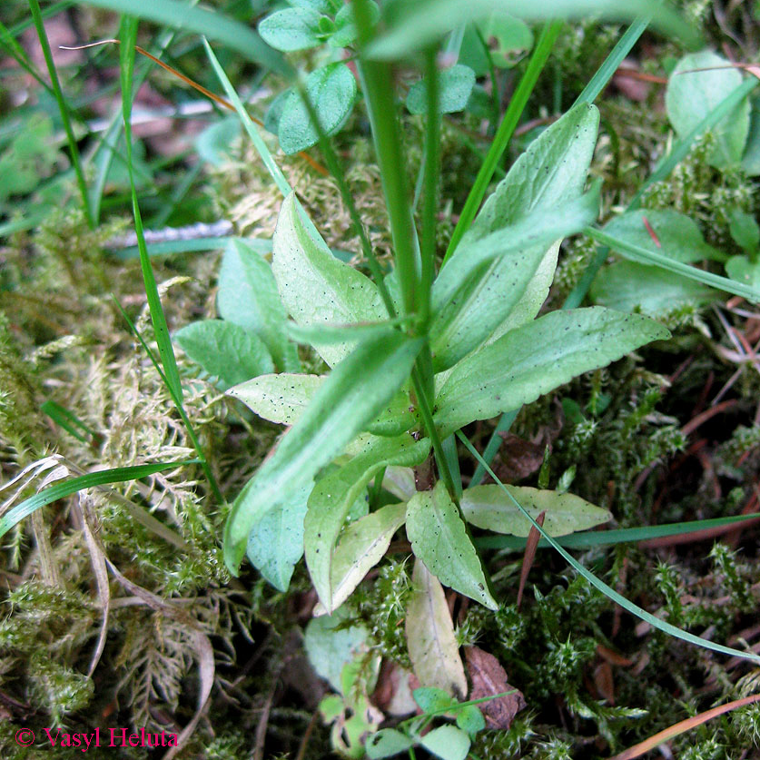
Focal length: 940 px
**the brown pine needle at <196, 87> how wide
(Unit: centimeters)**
It measures about 0.1 centimeters.

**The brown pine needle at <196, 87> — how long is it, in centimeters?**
Around 5.5 centimeters, longest side.

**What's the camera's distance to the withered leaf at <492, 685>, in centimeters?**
Roughly 14.7 centimeters from the viewpoint.

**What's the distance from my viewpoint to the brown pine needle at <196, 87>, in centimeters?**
Depth: 16.3 centimeters.

